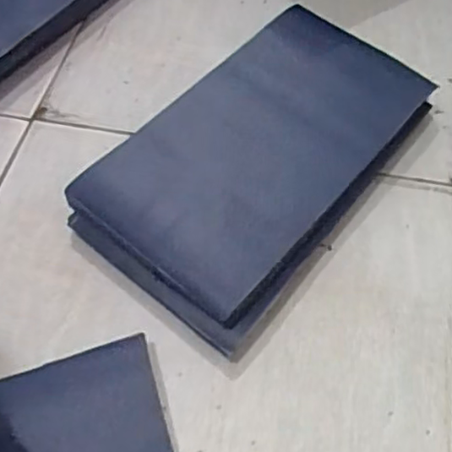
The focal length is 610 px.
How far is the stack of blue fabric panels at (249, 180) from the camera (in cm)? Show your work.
Opposite edges: (345, 30), (140, 287)
True size ≈ 29.2 cm
Size in the image = sqrt((345 - 140)^2 + (287 - 30)^2) = 329 px
Distance from the camera = focal length * true size / size in the image = 610 * 29.2 / 329 = 54.1 cm
